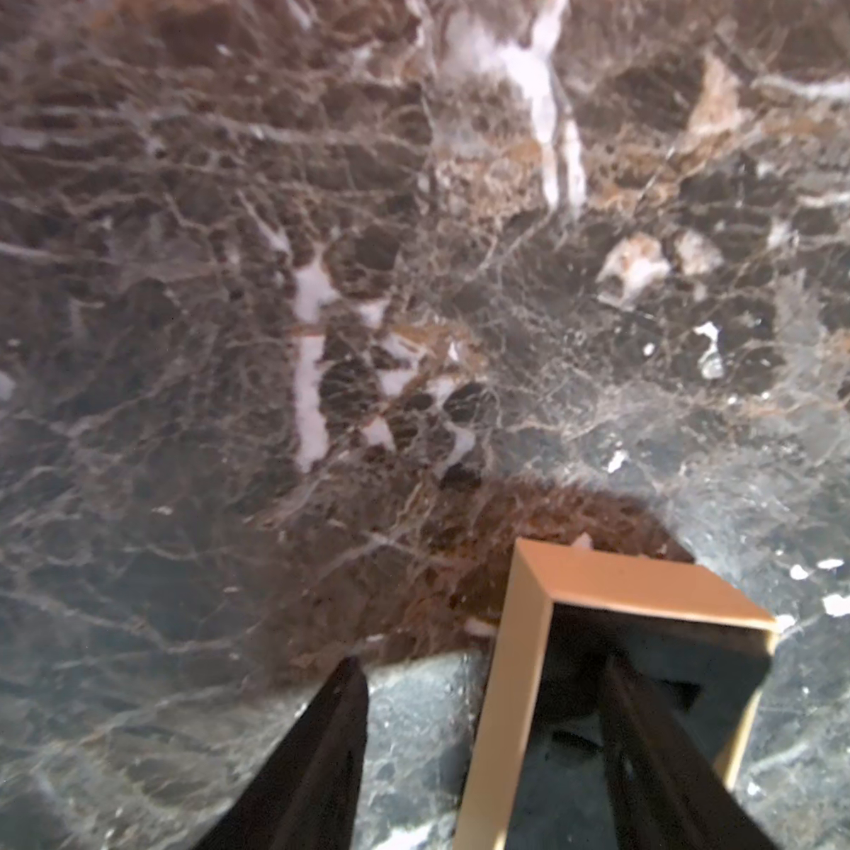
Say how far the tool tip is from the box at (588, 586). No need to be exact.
1 inch
